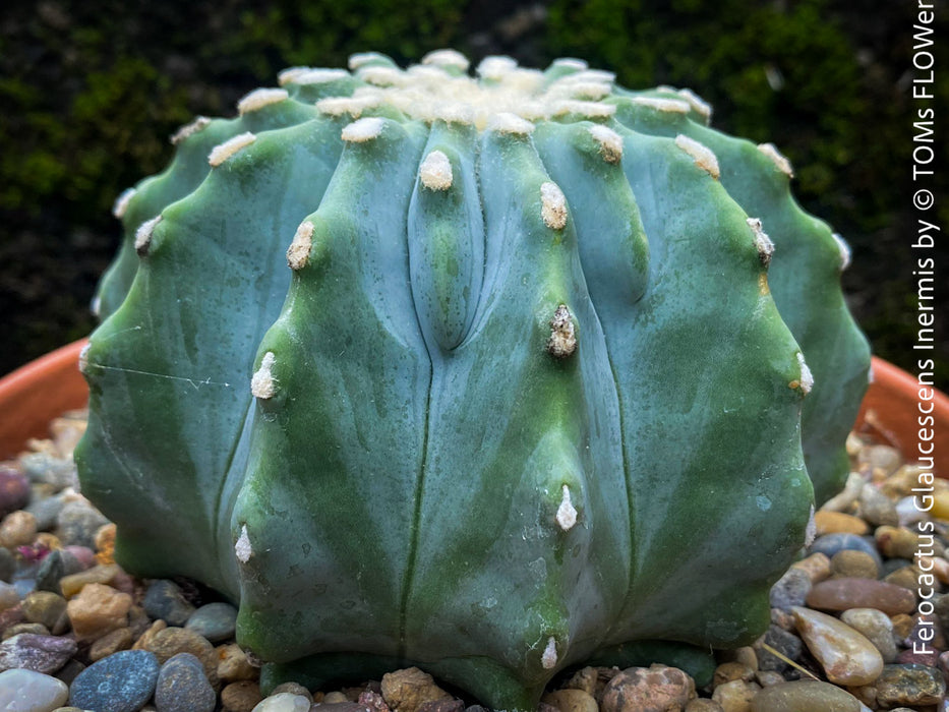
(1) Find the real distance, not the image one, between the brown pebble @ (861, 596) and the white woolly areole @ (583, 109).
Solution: 91 mm
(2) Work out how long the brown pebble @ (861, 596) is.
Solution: 17 mm
